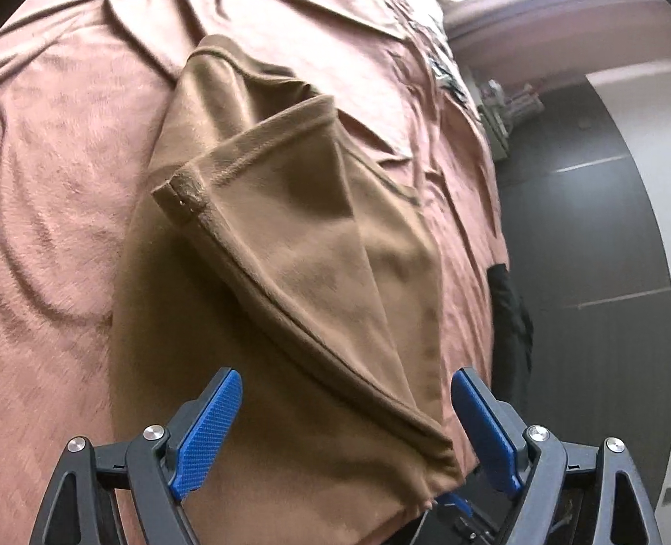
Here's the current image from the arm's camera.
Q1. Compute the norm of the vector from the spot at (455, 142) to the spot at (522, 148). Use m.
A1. 1.254 m

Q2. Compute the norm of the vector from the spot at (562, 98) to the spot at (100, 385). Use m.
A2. 2.063 m

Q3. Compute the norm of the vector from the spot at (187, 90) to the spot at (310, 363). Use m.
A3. 0.172 m

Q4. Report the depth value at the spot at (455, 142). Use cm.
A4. 48.8 cm

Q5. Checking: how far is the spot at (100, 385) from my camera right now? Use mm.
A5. 99 mm

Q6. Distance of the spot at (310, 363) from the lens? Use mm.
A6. 150 mm

